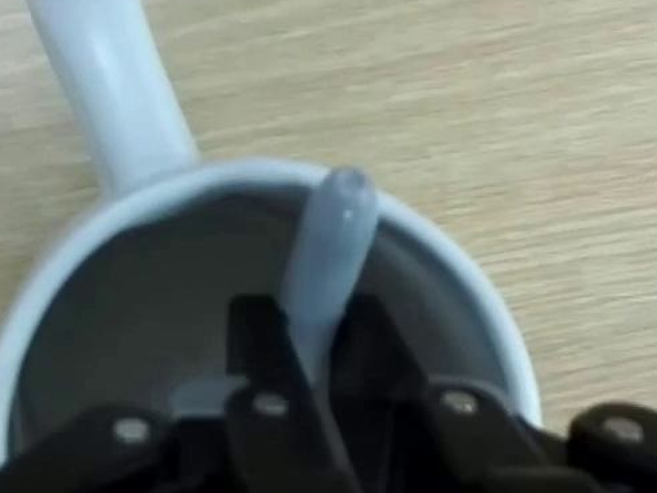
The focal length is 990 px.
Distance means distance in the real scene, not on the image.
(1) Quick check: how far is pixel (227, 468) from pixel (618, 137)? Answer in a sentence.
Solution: The distance is about 18.8 cm.
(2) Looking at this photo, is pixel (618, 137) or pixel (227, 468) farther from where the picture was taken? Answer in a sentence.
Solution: Pixel (618, 137) is the more distant one.
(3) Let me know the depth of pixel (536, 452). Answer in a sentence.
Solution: The depth is 12.3 cm.
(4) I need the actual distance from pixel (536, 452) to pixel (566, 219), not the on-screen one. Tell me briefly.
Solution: Just about 15.8 cm.
